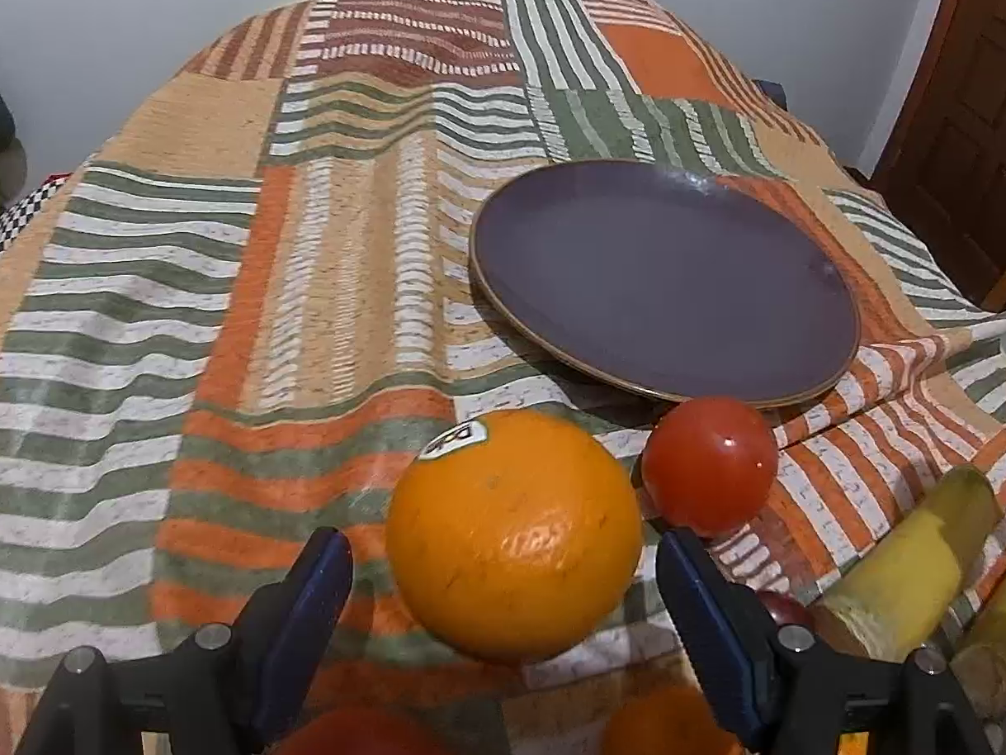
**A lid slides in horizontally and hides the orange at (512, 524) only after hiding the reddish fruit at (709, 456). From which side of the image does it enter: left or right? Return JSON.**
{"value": "right"}

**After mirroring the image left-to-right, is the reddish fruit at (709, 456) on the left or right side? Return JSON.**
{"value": "left"}

